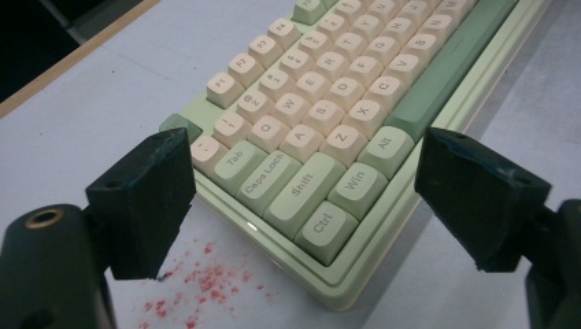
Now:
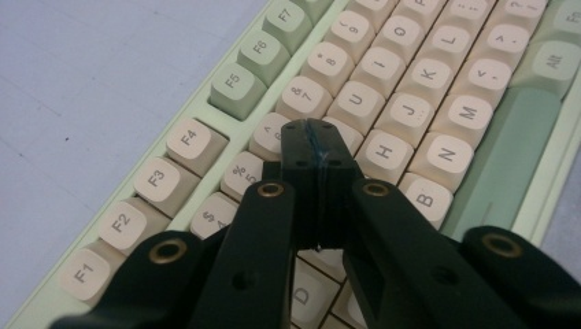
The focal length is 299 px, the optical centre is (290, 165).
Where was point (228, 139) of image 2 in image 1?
[302, 35]
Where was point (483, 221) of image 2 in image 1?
[455, 49]
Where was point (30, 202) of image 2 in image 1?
[171, 98]
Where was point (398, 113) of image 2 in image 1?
[406, 9]
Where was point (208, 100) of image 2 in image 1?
[291, 20]
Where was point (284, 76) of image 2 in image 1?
[337, 3]
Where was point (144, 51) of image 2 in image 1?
[246, 22]
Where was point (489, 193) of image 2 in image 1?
[462, 36]
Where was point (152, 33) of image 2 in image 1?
[251, 14]
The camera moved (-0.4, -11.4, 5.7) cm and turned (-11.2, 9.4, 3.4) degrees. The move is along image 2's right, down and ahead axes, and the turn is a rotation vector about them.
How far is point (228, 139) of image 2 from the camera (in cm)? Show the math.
Match in image 1: (302, 35)
Lens distortion: small
Without the rotation = (302, 35) rotated by (11.2, -9.4, -3.4) degrees = (240, -43)
Disparity in y = -43 - 139 = -182 px
Pixels from centre = -43 - 165 = -208 px
Depth = (focal length * move down - pixels from centre * move ahead) / disparity = (299 * (-11.4) - (-208) * 5.7) / (-182) = (-3408.6 - (-1185.6)) / (-182) = -2223 / (-182) = 12.2 cm
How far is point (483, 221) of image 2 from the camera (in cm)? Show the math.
Match in image 1: (455, 49)
Lens distortion: small
Without the rotation = (455, 49) rotated by (11.2, -9.4, -3.4) degrees = (400, -22)
Disparity in y = -22 - 221 = -243 px
Pixels from centre = -22 - 165 = -187 px
Depth = (focal length * move down - pixels from centre * move ahead) / disparity = (299 * (-11.4) - (-187) * 5.7) / (-243) = (-3408.6 - (-1065.9)) / (-243) = -2342.7 / (-243) = 9.6 cm
